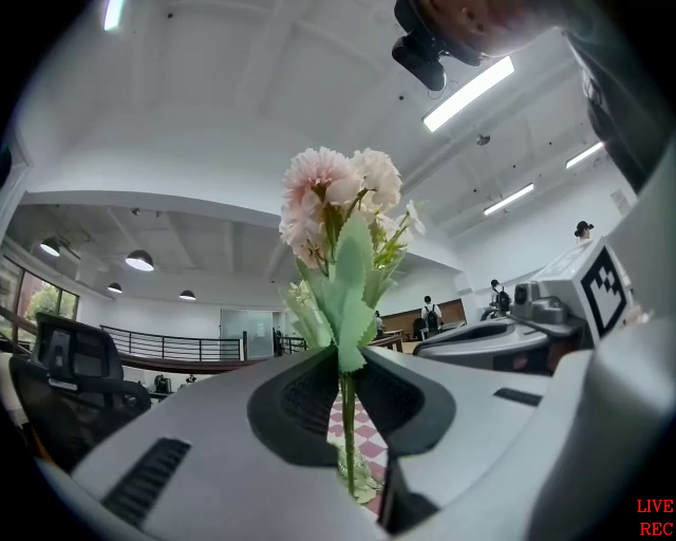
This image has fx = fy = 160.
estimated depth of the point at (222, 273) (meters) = 5.84
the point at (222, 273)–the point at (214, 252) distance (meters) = 1.77
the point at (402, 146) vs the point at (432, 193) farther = point at (432, 193)
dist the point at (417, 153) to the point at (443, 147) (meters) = 0.52
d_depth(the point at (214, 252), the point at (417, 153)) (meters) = 1.98
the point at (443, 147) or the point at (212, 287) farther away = point at (212, 287)
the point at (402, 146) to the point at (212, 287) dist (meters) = 7.70
